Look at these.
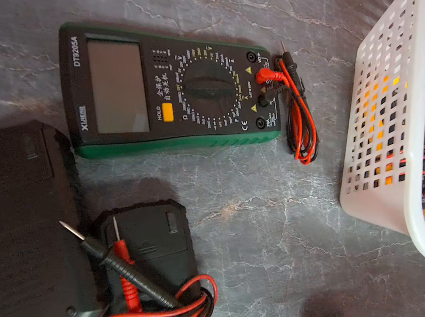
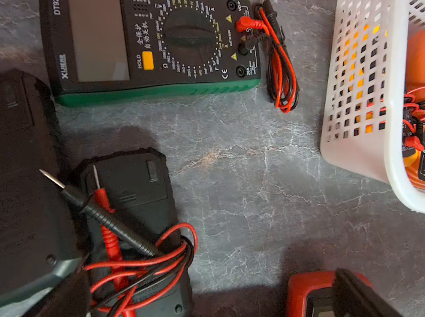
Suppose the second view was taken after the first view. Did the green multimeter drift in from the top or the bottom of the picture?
the bottom
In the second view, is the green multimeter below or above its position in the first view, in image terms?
above
